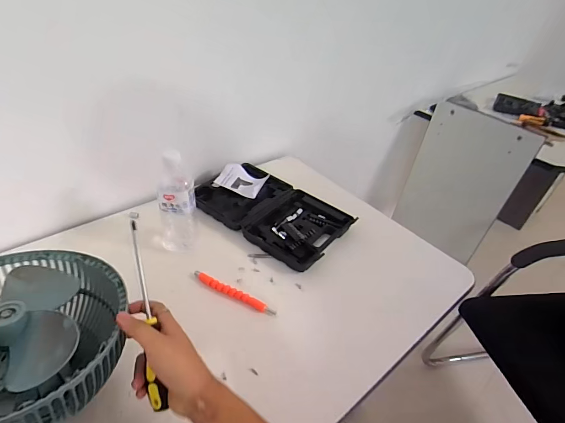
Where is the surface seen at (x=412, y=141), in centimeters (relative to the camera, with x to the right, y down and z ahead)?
(51.8, -27.8, 140.6)

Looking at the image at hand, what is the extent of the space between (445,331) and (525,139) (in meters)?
0.660

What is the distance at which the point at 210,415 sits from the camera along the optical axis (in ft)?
1.212

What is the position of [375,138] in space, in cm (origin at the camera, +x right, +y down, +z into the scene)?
(36.6, -28.8, 138.6)

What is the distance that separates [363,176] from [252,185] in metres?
0.747

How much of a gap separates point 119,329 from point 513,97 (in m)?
1.720

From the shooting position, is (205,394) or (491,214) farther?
(491,214)

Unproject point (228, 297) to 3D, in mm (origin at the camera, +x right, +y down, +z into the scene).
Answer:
(-97, 153, 611)

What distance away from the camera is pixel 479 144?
1.319 m

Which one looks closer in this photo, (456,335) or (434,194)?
(456,335)

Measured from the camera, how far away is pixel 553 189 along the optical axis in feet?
5.724

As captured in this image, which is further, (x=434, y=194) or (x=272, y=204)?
(x=434, y=194)

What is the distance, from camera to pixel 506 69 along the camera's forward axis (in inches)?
60.53

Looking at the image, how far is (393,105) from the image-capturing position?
133.1 centimetres

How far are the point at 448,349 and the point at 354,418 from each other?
386mm

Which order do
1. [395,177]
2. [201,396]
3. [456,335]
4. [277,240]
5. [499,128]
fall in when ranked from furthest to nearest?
[395,177], [499,128], [456,335], [277,240], [201,396]

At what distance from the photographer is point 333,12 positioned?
121.1 centimetres

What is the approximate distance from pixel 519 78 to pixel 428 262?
4.046ft

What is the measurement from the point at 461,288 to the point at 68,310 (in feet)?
2.128

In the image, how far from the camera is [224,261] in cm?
68.1

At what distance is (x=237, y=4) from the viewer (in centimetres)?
105.5

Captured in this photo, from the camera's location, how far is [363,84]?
4.273 ft

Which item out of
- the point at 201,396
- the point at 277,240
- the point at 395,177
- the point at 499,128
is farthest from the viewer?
the point at 395,177
